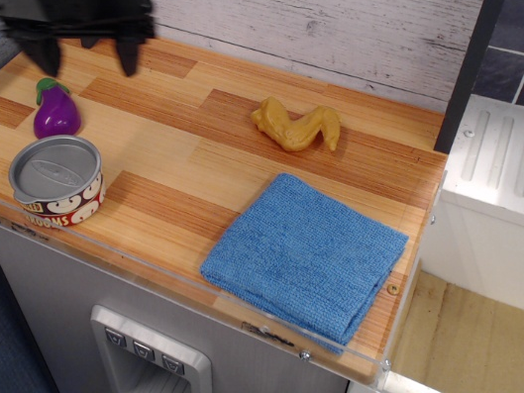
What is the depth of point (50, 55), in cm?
41.4
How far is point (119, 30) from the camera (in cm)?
38.5
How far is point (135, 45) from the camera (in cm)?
38.6
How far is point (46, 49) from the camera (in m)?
0.40
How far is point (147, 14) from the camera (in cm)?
36.9
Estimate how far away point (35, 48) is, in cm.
39.0
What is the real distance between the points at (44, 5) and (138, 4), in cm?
5.6
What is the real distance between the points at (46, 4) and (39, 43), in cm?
4.3
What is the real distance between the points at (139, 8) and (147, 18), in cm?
1.0
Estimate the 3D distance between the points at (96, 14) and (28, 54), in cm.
6.2
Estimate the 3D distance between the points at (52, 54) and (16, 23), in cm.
4.2
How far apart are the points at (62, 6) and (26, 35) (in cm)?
4.3
